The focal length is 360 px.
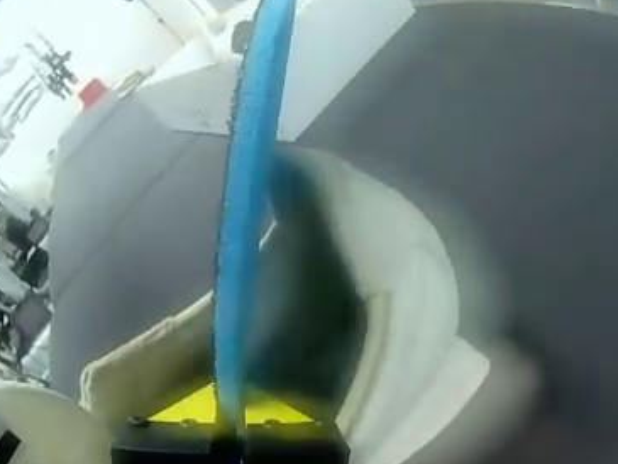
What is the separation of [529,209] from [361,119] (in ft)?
0.582

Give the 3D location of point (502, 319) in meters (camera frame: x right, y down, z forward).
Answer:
(0.096, 0.039, 0.152)

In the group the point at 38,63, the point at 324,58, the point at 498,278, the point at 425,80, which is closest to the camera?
the point at 498,278

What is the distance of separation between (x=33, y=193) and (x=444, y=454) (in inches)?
167.92

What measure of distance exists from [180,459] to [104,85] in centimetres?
415.3

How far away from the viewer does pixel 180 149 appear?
50.5cm

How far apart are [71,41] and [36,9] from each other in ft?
2.274

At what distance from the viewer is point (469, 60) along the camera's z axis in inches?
11.36

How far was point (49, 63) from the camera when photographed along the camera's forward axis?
3.632ft

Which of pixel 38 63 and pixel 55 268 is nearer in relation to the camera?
pixel 55 268

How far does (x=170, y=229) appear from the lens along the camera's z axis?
0.367 meters

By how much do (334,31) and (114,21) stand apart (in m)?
4.504

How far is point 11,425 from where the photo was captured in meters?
0.076

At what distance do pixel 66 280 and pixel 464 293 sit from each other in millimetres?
538

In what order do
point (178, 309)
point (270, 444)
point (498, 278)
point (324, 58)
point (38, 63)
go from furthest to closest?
1. point (38, 63)
2. point (324, 58)
3. point (178, 309)
4. point (498, 278)
5. point (270, 444)

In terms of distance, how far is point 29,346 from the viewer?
1375 mm

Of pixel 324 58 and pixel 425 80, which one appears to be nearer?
pixel 425 80

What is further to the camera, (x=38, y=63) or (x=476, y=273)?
(x=38, y=63)

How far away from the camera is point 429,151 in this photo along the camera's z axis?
0.804 feet

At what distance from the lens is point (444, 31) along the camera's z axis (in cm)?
34.3

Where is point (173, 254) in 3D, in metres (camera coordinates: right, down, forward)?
(-0.132, 0.022, 0.331)

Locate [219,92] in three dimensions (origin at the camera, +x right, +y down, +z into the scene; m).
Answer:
(-0.091, -0.152, 0.357)

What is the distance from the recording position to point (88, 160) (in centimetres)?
95.1
